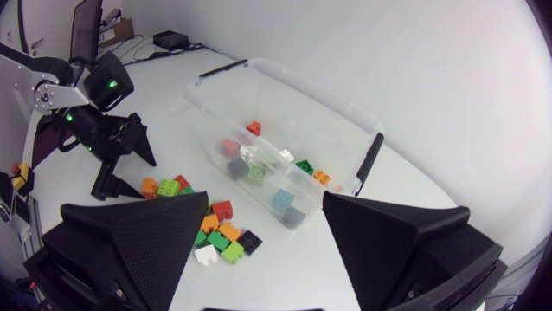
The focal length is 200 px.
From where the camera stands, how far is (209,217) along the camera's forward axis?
29.2cm

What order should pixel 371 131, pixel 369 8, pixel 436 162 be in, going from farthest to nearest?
pixel 436 162 → pixel 369 8 → pixel 371 131

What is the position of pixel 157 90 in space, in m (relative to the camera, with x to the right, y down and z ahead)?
(-0.389, -0.211, 0.539)

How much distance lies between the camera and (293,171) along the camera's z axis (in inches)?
7.80

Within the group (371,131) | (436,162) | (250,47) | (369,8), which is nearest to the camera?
(371,131)

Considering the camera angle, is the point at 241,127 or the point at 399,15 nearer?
the point at 241,127

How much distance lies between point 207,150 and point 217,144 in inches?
2.93

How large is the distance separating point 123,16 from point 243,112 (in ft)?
8.433

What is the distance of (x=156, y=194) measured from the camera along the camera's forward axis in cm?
30.9

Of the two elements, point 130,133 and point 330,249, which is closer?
point 130,133

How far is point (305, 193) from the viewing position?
0.198 meters

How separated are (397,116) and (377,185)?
0.718 feet

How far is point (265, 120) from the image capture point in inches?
17.14

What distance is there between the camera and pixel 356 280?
66 millimetres

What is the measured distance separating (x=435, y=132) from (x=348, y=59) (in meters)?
0.331

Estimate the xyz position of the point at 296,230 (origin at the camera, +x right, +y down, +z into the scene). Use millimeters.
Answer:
(37, 135, 334)

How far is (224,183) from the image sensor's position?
0.374 m

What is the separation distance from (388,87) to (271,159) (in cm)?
44.6

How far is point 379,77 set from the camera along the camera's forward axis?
46.0 centimetres

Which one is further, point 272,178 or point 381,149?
point 381,149

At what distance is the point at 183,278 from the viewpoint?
24.2 centimetres

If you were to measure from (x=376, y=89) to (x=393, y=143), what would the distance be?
6.86 inches

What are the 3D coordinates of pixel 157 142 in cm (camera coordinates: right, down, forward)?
(-27.9, -2.8, 40.6)
